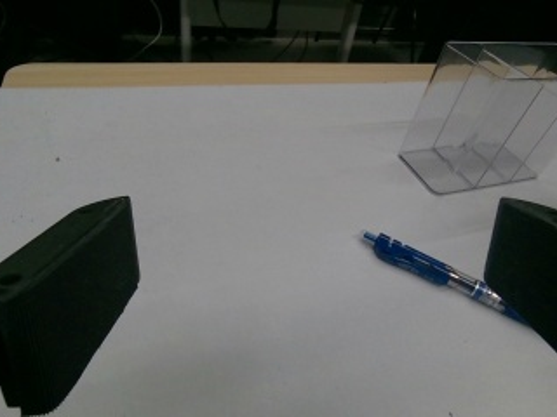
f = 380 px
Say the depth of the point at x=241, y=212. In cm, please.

25.9cm.

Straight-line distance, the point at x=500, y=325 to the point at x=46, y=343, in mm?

239mm.

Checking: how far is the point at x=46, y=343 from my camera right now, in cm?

6.1cm.

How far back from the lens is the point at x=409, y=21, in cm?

215.6cm.

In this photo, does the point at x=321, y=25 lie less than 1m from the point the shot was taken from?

No.

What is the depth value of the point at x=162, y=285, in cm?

20.9cm.

